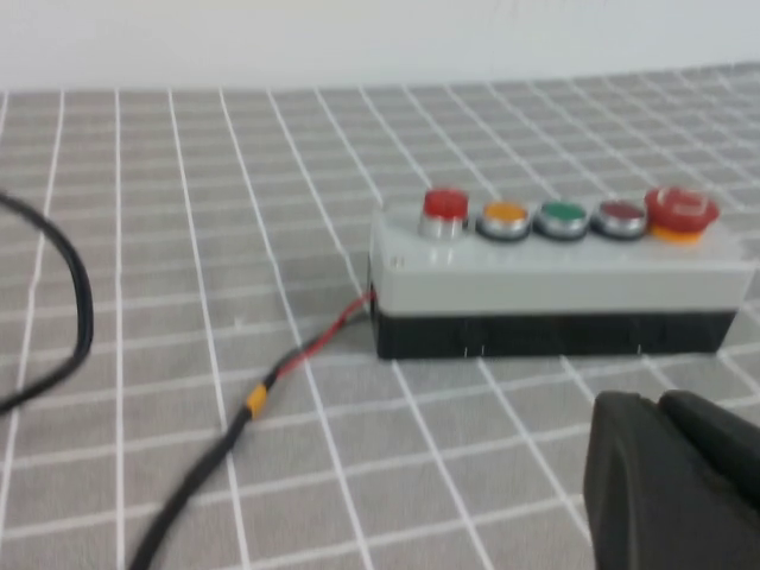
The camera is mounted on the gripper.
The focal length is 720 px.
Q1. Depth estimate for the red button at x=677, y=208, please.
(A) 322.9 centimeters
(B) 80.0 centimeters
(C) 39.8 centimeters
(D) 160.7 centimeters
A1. (C)

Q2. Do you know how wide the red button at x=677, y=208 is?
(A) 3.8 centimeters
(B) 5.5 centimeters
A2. (A)

